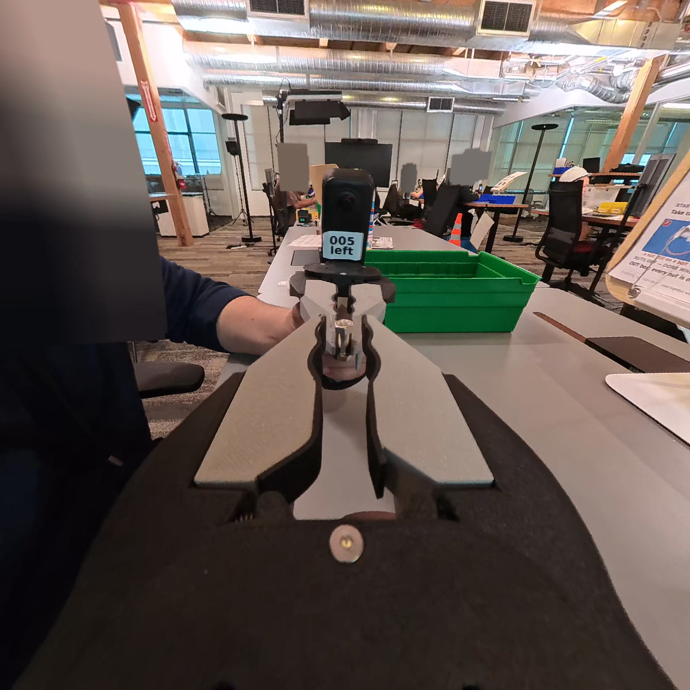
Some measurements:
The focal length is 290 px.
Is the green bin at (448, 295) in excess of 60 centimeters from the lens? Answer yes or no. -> No
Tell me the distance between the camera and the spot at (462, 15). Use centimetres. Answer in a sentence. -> From where the picture was taken, the spot at (462, 15) is about 343.4 centimeters away.
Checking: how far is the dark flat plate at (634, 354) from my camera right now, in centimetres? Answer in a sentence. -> Looking through the camera, the dark flat plate at (634, 354) is about 45.5 centimeters away.
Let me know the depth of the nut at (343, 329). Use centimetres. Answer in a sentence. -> From the lens, the nut at (343, 329) is about 15.7 centimeters away.
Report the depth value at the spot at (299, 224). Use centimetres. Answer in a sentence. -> In this image, the depth of the spot at (299, 224) is roughly 224.1 centimeters.
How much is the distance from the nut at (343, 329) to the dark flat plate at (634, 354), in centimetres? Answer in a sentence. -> Going straight from the nut at (343, 329) to the dark flat plate at (634, 354) covers 54.5 centimeters.
